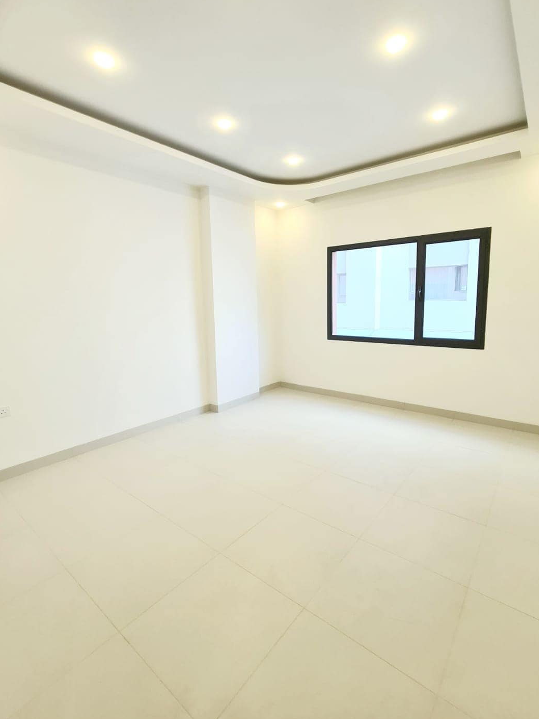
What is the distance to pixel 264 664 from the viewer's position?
54.3 inches

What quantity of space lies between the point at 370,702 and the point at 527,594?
0.97 meters

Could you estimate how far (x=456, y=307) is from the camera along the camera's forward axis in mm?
3910

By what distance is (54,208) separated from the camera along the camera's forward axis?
2.95 metres

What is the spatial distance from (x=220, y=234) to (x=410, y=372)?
2943 mm

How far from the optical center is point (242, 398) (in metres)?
4.75

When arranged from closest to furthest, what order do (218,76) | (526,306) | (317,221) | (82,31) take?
(82,31) → (218,76) → (526,306) → (317,221)

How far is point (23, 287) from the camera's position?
2841mm

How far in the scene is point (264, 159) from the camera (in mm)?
3490

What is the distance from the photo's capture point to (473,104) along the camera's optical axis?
2403 mm

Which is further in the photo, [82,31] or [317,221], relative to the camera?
[317,221]

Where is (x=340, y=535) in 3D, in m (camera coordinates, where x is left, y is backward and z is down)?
(-0.44, -2.08, 1.07)

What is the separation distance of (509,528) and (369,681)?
54.0 inches

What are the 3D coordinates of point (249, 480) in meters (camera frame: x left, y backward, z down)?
(0.15, -2.76, 0.97)

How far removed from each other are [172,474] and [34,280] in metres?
2.02

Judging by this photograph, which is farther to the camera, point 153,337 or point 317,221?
point 317,221

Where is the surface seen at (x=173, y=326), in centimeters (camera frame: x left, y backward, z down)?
(113, -397, -40)

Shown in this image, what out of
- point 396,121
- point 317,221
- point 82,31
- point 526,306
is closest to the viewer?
point 82,31

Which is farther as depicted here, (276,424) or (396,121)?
(276,424)

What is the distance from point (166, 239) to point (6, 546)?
3.00 m

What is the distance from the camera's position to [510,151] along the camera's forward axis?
2.94 m

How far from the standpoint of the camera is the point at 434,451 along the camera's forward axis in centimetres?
309

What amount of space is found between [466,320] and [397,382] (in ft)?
3.60
